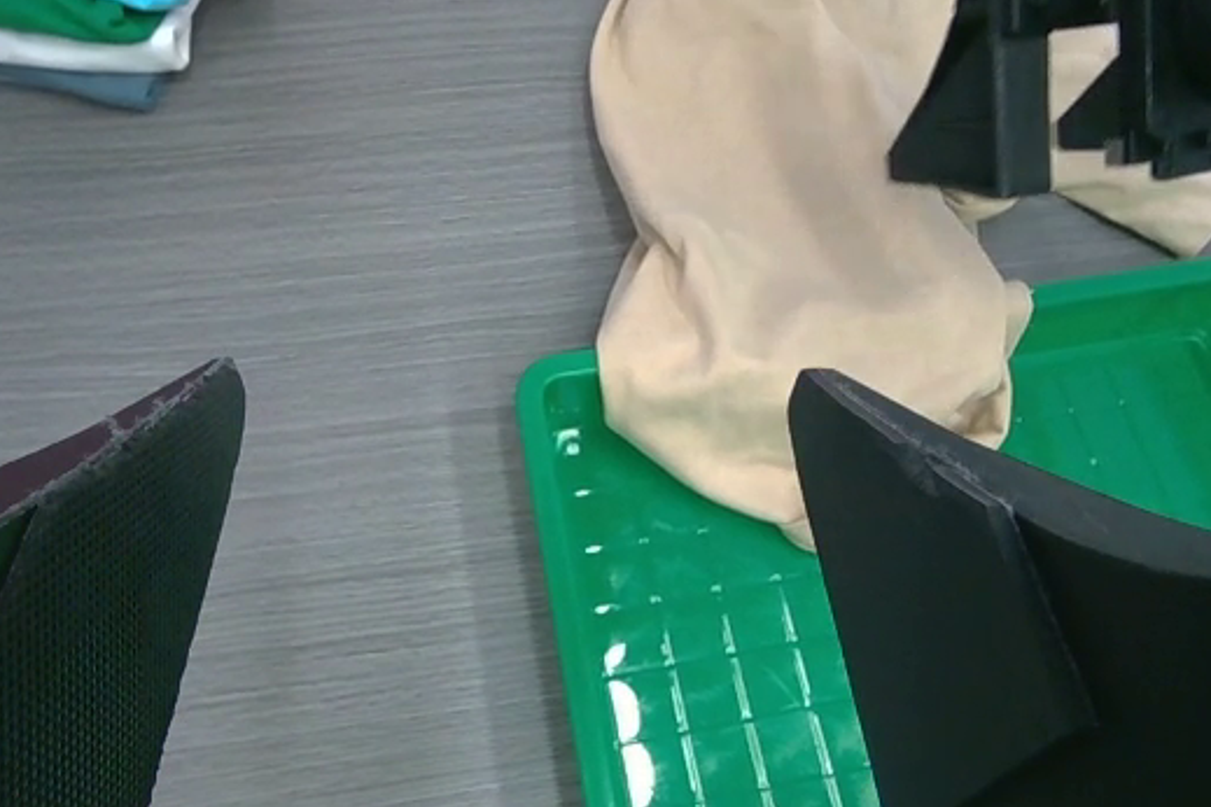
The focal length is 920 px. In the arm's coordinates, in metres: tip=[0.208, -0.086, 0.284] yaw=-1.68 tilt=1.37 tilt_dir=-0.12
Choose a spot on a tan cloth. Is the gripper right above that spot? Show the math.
Tan cloth: at (773, 24)
Where the gripper would land: (511, 627)
Error right in the image ≈ 0.123 m
Error up in the image ≈ 0.263 m
Image right, in the arm's axes = (cos(yaw), sin(yaw)) = (cos(-1.68), sin(-1.68)) = (-0.109, -0.994)
Image up, in the arm's axes = (-sin(yaw), cos(yaw)) = (0.994, -0.109)
Move = error right × image right + error up × image up = 0.123 × (-0.109, -0.994) + 0.263 × (0.994, -0.109) = (0.248, -0.151) m
Goal = tip + move = (0.208, -0.086) + (0.248, -0.151) = (0.456, -0.237) m
Distance to move = √(0.248² + (-0.151)²) = 0.290 m
Lined up (within 0.02 m)? 0.290 ≥ 0.02, so no
